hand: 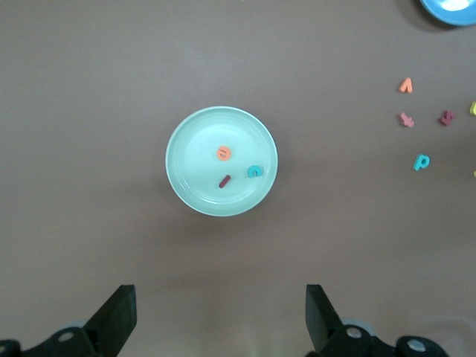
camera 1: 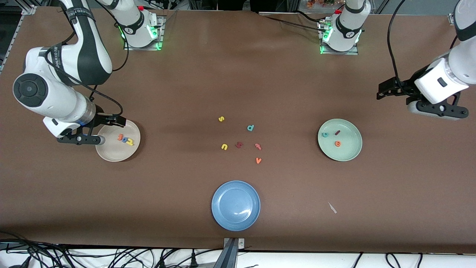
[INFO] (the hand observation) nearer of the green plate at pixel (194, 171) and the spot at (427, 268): green plate at pixel (194, 171)
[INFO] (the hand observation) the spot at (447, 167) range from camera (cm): 58
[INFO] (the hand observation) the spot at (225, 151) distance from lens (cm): 53
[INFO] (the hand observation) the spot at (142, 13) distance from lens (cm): 47
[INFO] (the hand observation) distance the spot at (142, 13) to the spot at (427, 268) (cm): 76
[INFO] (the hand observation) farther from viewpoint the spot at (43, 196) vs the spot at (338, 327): spot at (43, 196)
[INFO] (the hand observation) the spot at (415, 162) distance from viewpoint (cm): 57
